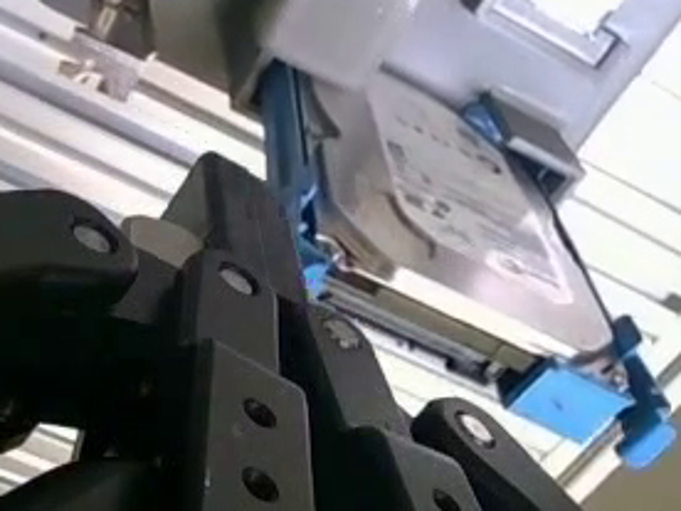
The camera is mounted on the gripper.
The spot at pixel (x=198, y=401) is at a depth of 8.8 cm.
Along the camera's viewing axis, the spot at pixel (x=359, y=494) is 9.8 cm out.
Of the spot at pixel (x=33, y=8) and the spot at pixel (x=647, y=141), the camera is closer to the spot at pixel (x=33, y=8).
